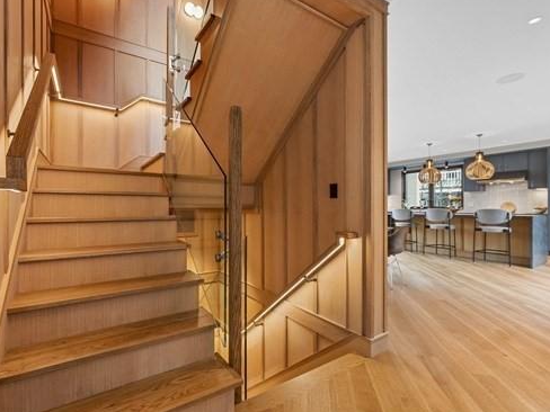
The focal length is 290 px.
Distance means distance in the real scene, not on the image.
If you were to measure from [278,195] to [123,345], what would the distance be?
2232 millimetres

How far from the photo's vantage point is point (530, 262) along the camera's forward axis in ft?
18.2

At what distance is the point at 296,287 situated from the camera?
330 centimetres

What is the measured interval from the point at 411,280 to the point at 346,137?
10.4ft

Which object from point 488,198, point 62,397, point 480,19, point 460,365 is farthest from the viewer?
point 488,198

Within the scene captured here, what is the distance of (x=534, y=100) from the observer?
4768 mm

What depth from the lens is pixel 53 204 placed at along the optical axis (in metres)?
2.23

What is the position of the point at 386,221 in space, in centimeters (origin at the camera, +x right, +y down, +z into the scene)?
(92, 12, 248)

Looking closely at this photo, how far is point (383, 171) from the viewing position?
2460 mm

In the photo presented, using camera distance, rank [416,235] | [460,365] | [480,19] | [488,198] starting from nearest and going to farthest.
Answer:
[460,365] → [480,19] → [416,235] → [488,198]

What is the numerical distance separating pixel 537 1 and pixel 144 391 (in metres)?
3.97

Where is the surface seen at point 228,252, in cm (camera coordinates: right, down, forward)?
(-30, 30, 186)

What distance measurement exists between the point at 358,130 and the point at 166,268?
187 cm

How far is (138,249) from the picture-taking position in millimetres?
2041

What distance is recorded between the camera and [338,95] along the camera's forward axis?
2.62 m

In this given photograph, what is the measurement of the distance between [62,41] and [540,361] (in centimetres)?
625

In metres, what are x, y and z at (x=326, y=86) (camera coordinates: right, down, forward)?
(0.47, -1.12, 2.73)

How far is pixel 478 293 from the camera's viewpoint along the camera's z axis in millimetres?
4067

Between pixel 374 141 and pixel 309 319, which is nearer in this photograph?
pixel 374 141

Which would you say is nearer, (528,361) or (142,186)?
(528,361)

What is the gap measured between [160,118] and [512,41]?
4421 millimetres

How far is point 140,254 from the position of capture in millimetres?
2048

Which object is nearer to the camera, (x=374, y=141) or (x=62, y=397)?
(x=62, y=397)
